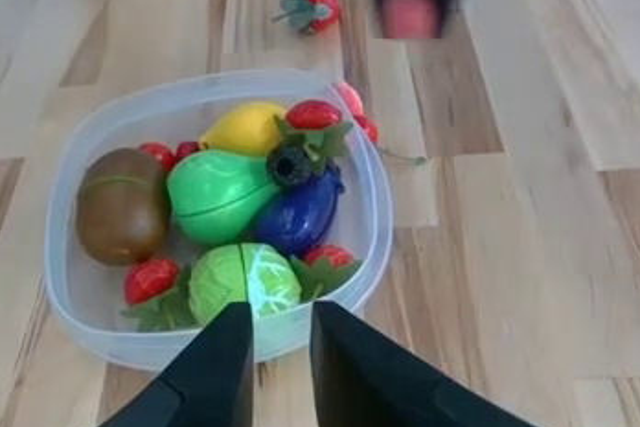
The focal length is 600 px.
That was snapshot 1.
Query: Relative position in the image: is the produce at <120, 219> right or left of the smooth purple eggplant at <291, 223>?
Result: Left
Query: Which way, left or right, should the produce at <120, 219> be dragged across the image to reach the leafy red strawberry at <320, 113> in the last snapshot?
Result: Right
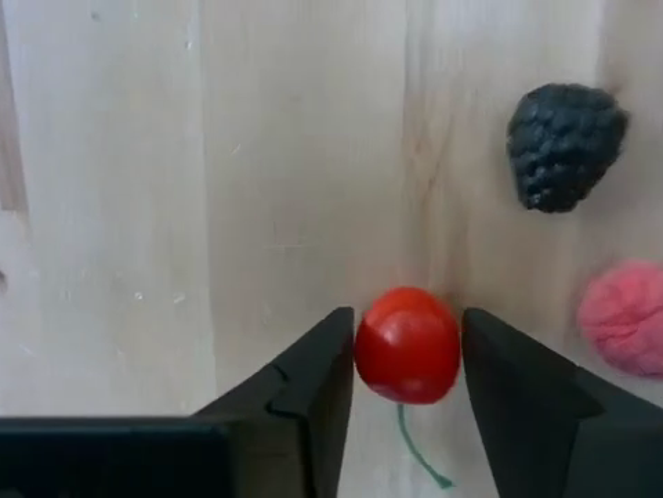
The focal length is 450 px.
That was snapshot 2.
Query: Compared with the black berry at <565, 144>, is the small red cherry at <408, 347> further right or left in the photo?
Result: Left
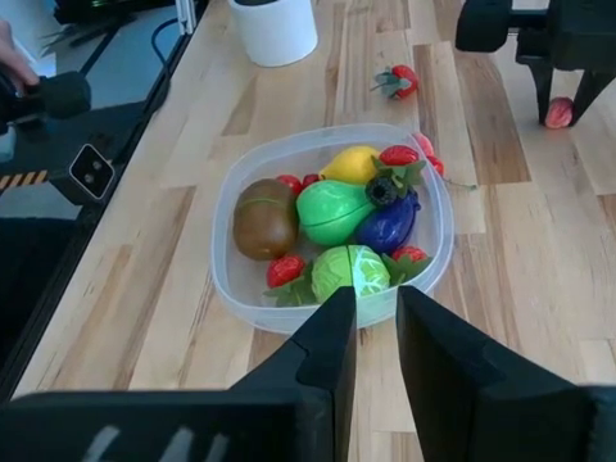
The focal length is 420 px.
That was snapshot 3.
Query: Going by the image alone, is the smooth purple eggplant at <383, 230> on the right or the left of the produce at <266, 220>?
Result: Right
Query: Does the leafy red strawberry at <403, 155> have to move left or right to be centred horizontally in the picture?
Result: Left
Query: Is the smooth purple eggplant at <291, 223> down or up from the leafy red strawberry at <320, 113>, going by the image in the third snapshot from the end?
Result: Down
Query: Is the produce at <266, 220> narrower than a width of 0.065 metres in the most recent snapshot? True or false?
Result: True
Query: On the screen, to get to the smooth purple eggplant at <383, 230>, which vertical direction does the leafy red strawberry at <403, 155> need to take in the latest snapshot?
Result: Down
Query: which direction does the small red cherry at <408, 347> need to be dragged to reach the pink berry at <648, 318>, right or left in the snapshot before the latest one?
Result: Right
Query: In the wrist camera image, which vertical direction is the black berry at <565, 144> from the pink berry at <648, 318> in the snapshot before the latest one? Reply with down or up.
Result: Up
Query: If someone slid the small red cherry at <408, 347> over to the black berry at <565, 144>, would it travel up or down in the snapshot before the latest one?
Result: Up
